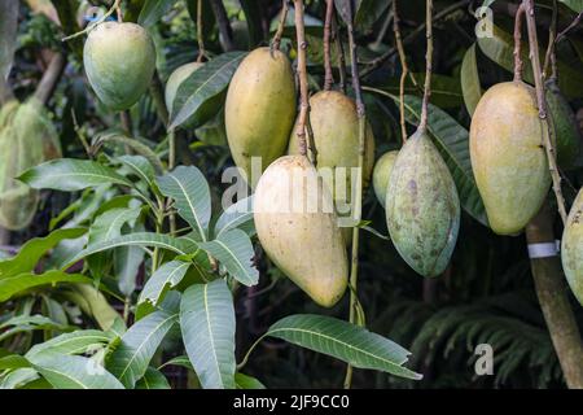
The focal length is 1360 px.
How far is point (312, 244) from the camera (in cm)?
108.7
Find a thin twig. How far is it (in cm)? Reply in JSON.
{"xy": [518, 43], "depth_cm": 113.3}
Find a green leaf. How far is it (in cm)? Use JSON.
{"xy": [343, 343], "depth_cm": 123.8}
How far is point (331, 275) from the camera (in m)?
1.099
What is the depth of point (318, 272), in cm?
109.7
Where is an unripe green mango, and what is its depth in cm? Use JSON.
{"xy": [509, 156], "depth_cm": 109.6}
